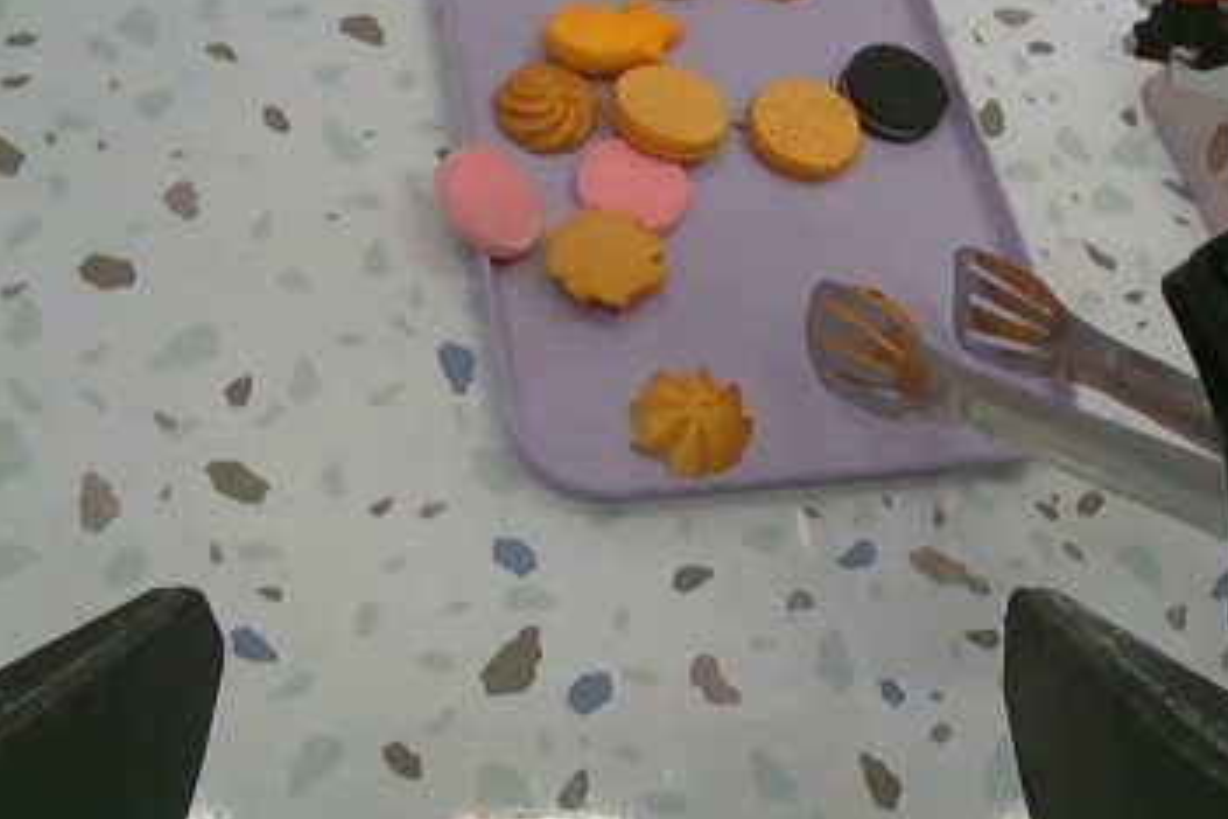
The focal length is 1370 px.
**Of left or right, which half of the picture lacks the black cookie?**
Left.

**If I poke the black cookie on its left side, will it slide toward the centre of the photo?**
No.

